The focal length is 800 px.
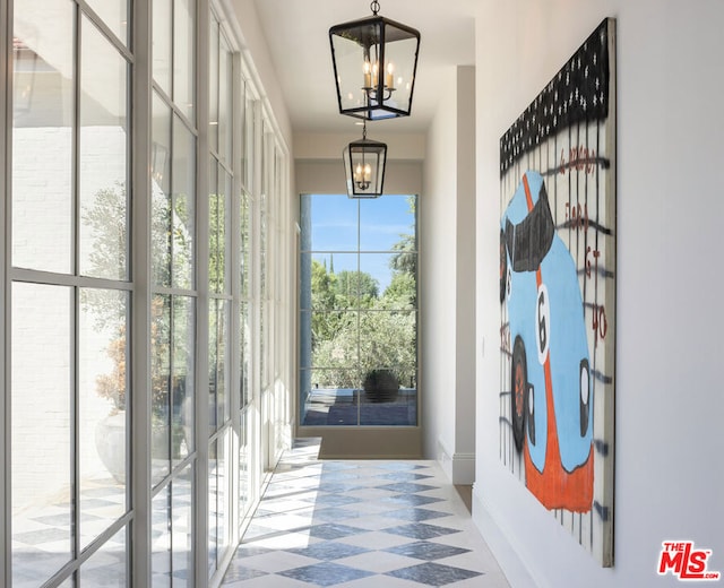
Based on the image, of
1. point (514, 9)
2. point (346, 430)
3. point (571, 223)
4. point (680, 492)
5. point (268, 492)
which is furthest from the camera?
point (346, 430)

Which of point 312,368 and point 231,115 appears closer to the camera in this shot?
point 231,115

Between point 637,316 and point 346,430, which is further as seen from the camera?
point 346,430

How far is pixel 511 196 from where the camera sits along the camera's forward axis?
3.54 m

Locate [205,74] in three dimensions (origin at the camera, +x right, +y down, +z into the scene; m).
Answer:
(-0.64, -0.90, 3.26)

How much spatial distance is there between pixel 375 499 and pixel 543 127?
10.6 ft

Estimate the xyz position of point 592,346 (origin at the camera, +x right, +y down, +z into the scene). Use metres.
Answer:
(0.68, 0.15, 2.34)

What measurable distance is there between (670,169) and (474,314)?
13.8 ft

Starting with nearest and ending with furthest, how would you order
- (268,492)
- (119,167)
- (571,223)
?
(119,167) → (571,223) → (268,492)

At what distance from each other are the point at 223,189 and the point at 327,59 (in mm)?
2252

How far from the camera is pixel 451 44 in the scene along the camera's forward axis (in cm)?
541

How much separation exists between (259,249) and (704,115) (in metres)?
3.99

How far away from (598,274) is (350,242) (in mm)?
6616

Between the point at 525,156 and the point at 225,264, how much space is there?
157 cm

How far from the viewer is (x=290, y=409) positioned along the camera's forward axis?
802 centimetres

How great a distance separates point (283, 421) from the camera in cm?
728

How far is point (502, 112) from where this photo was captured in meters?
3.88

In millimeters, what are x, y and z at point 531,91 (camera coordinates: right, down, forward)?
(695, -834, 3270)

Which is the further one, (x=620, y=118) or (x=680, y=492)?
(x=620, y=118)

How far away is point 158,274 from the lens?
2.57 metres

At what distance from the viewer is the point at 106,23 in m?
2.03

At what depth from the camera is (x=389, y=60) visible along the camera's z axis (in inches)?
118

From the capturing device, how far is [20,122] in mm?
1499
